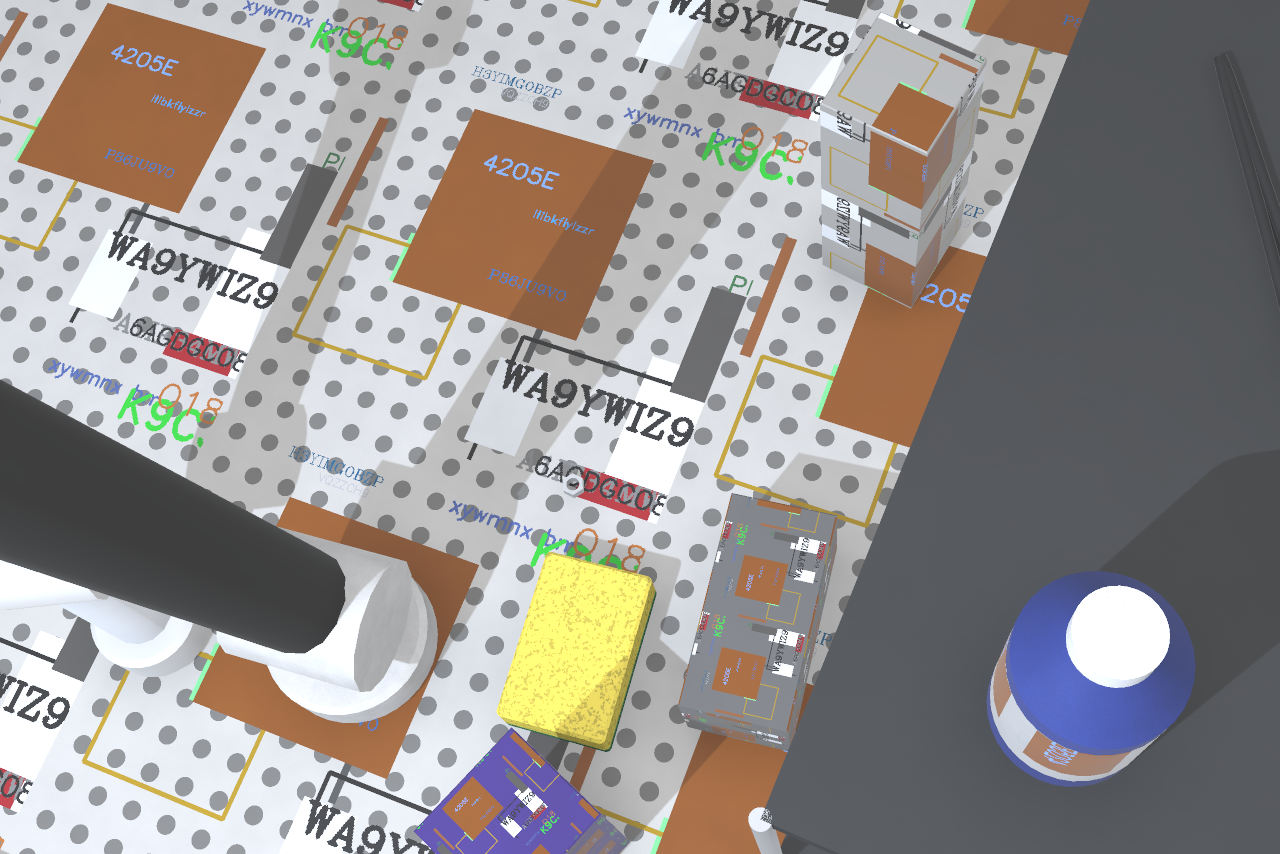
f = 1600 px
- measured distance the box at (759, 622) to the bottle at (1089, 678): 41.6cm.
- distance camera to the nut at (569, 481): 103.3cm.
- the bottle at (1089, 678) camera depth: 50.9cm.
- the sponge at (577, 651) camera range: 96.3cm.
